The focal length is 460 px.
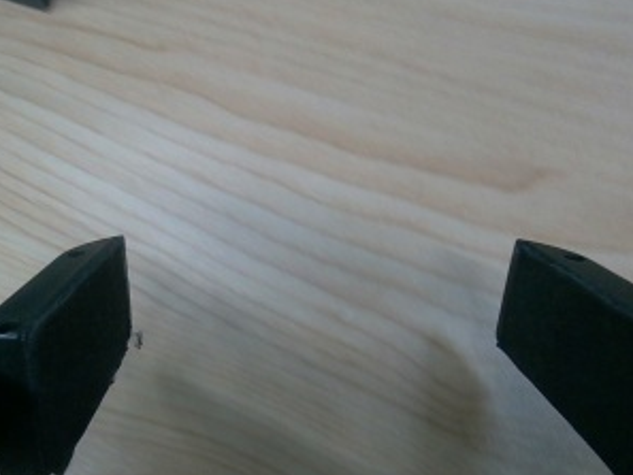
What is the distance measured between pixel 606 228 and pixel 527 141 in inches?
1.35

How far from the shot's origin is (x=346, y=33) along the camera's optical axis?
17.3cm

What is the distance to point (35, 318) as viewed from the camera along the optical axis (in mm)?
61

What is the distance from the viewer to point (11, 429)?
6.0 cm

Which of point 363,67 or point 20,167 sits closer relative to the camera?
point 20,167

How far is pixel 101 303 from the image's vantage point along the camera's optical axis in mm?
79

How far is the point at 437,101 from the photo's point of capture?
0.158m

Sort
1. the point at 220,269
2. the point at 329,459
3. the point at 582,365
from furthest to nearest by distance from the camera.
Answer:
the point at 220,269
the point at 329,459
the point at 582,365

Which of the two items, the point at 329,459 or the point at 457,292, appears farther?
the point at 457,292

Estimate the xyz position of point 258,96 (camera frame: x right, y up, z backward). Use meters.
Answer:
(-0.020, 0.047, -0.154)

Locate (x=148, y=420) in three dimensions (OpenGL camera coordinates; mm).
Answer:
(-38, -42, -100)

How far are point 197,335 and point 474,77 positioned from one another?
0.411ft

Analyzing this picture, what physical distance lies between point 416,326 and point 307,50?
0.106 metres

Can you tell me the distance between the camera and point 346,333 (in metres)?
0.115

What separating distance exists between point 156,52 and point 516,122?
125 millimetres

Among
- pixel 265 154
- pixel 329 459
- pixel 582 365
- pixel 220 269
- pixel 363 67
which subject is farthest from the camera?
pixel 363 67

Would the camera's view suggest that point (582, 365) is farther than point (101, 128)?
No

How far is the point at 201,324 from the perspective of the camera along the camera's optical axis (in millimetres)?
113

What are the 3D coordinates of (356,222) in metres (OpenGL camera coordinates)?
(0.011, 0.004, -0.131)

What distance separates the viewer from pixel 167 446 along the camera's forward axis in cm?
9.8

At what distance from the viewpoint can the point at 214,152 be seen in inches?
5.54

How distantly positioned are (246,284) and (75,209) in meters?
0.056
